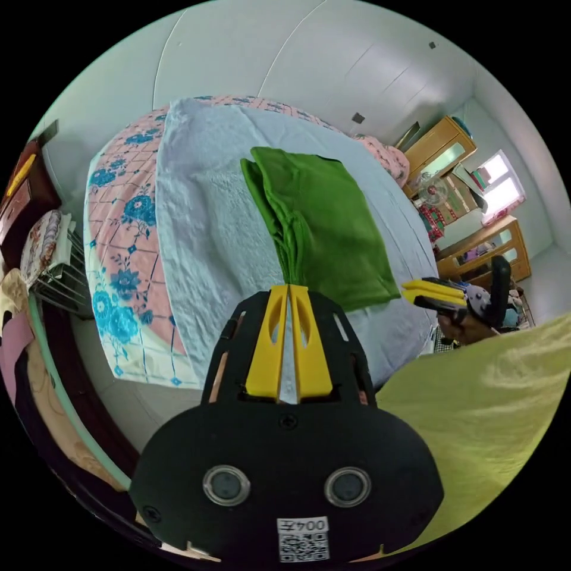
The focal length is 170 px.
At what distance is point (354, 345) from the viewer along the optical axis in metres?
0.08

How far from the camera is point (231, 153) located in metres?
0.33

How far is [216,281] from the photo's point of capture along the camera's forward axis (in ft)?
0.73

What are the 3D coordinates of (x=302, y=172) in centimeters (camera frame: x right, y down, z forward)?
(3.4, -26.5, 32.4)

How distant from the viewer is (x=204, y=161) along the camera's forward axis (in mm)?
290

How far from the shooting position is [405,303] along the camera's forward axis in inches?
16.50

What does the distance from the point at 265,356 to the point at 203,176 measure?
367 mm

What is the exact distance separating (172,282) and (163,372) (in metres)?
0.13

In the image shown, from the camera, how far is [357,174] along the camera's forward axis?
1.895ft

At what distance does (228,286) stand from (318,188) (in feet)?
0.94

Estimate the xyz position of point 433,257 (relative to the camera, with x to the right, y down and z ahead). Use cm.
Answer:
(78.5, -18.2, 69.4)

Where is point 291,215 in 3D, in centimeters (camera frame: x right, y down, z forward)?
(0.7, -12.5, 26.3)

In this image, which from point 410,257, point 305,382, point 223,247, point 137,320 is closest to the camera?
point 305,382

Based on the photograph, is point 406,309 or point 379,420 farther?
point 406,309

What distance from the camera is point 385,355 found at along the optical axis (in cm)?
32.7

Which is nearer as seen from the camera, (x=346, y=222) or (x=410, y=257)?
(x=346, y=222)

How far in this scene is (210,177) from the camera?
0.28 meters

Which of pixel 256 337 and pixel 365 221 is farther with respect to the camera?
pixel 365 221

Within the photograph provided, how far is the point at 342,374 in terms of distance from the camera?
66 millimetres

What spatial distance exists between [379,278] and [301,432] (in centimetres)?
39.7

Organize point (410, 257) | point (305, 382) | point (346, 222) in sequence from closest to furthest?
1. point (305, 382)
2. point (346, 222)
3. point (410, 257)

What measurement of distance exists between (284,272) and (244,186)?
0.21m

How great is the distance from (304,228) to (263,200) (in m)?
0.10
